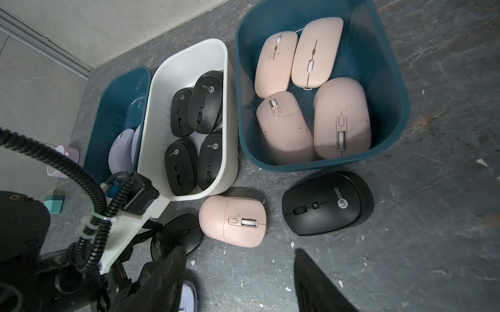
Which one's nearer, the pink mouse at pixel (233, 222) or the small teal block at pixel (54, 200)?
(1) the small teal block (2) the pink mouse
2
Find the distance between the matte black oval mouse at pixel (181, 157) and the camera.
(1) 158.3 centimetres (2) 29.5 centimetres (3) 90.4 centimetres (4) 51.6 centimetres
2
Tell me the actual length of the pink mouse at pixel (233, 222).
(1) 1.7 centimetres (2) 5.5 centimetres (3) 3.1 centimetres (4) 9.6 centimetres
4
